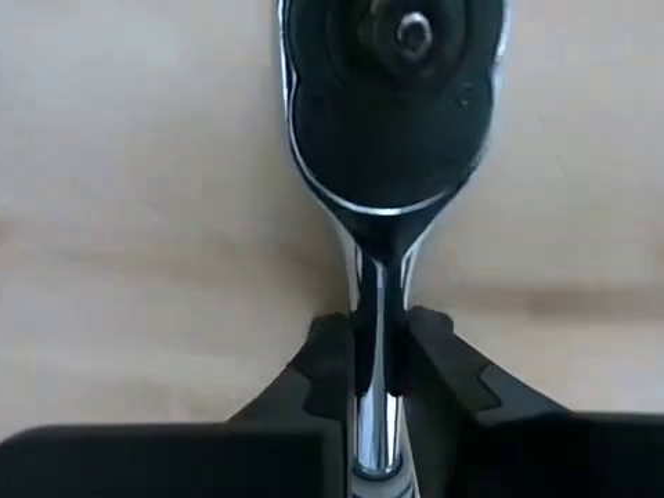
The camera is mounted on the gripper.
the point at column 139, row 397 distance to camera = 10.9 cm
the chrome ratchet located at column 392, row 125 z-depth = 7.6 cm
the point at column 379, row 212 range from camera = 8.2 cm
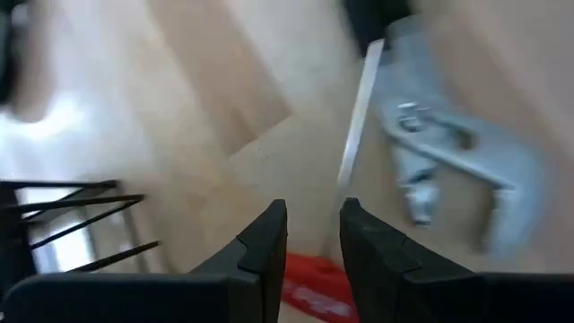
the point at column 290, row 127 distance to camera = 15.0 cm
the red-handled screwdriver located at column 314, row 287 z-depth = 14.0 cm
the point at column 104, row 180 range from camera = 19.1 cm
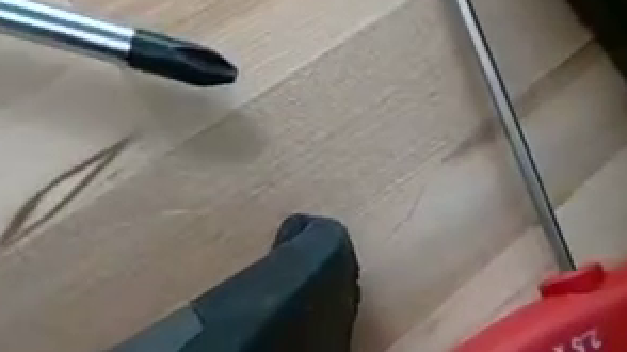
the point at column 604, row 163 distance to camera = 11.2 cm
the point at column 227, row 178 z-depth = 10.6 cm
the point at column 299, row 199 range from camera = 10.6 cm
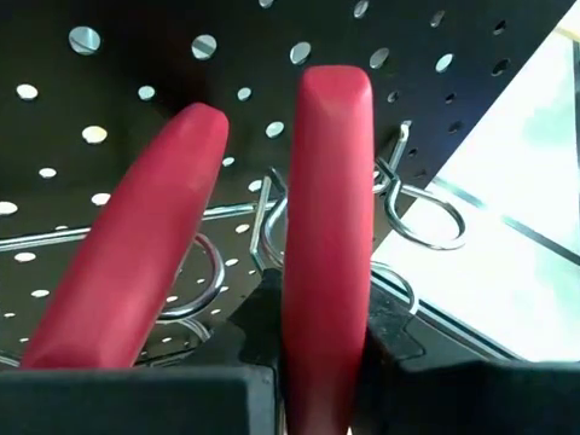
the red handle located at column 330, row 206 distance to camera = 6.5 cm
the point at column 347, row 104 z-depth = 6.6 cm
the point at column 545, row 301 range from camera = 167.5 cm
